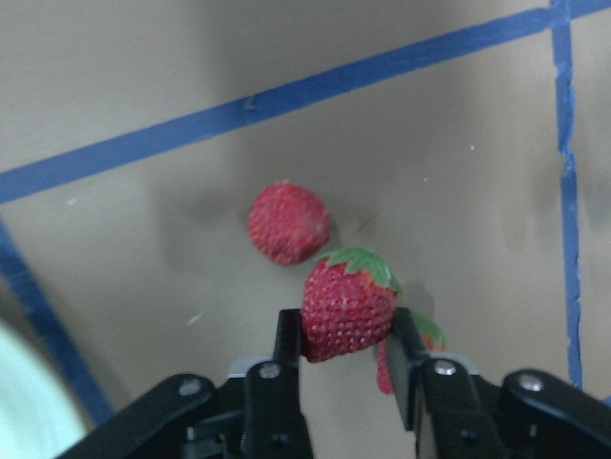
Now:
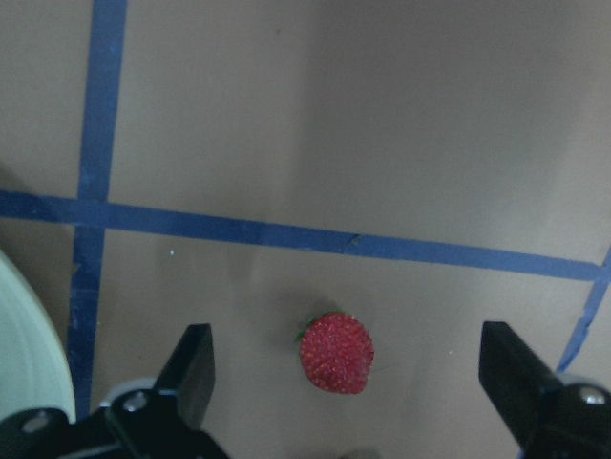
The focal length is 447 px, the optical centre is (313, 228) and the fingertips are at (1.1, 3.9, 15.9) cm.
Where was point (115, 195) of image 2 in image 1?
out of view
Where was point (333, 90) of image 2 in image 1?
out of view
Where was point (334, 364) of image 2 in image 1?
[278, 230]
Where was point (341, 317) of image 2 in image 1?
[272, 187]
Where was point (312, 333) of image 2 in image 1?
[250, 214]
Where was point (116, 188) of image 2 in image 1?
out of view
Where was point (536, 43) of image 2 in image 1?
out of view
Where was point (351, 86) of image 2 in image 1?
out of view
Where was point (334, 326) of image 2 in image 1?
[267, 197]
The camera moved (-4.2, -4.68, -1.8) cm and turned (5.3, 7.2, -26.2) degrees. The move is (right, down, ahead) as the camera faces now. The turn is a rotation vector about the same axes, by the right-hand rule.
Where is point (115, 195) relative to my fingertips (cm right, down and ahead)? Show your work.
In image 1: out of view, so can't triangulate
Estimated depth ≈ 15.8 cm
Right of the camera = (x - centre x) × depth / focal length = (115 - 313) × 15.8 / 447 = -7.0 cm
Down from the camera = (y - centre y) × depth / focal length = (195 - 228) × 15.8 / 447 = -1.2 cm
Offset = (right, down, depth) - fingertips = (-7.0, -1.2, 15.8) - (1.1, 3.9, 15.9) = (-8.1, -5.1, -0.1) cm
Between the fingers? no
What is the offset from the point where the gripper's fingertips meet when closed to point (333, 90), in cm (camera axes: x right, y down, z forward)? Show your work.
In image 1: out of view, so can't triangulate
Estimated depth ≈ 16.4 cm
Right of the camera = (x - centre x) × depth / focal length = (333 - 313) × 16.4 / 447 = 0.7 cm
Down from the camera = (y - centre y) × depth / focal length = (90 - 228) × 16.4 / 447 = -5.1 cm
Offset = (right, down, depth) - fingertips = (0.7, -5.1, 16.4) - (1.1, 3.9, 15.9) = (-0.4, -9.0, 0.5) cm
Between the fingers? no
